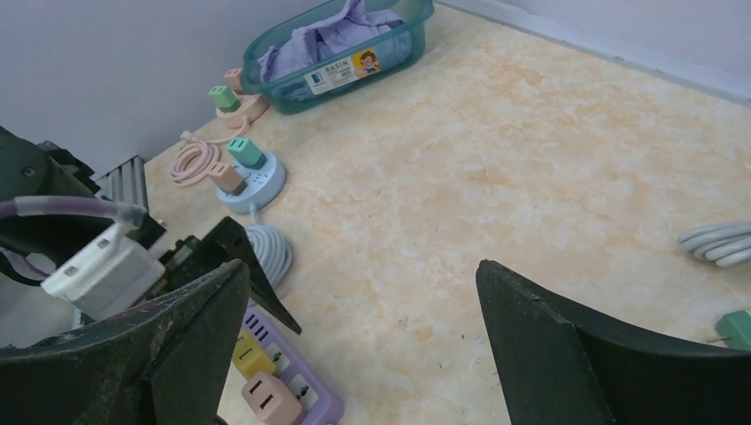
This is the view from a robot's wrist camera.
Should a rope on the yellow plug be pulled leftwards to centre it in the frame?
No
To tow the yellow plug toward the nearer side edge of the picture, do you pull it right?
No
